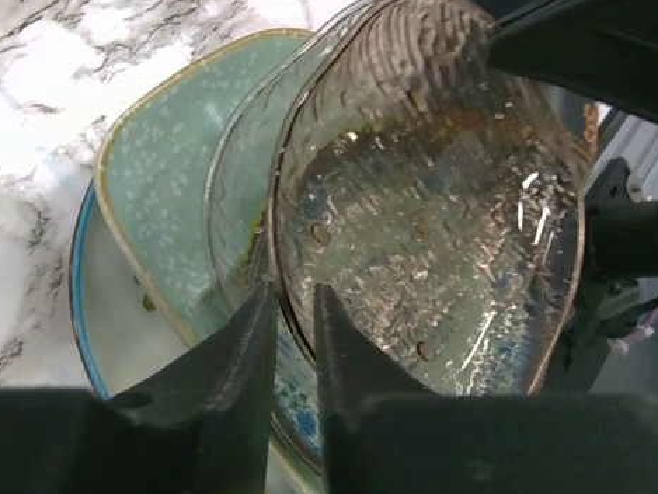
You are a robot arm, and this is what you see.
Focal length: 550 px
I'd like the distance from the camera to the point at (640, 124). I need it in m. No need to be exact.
0.57 meters
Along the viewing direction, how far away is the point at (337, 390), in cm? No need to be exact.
8 centimeters
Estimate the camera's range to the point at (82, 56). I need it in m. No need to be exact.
0.24 meters
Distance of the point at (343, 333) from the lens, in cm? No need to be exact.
11 centimeters
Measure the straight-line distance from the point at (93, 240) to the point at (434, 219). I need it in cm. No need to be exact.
13 centimeters
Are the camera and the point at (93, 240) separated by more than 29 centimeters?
no
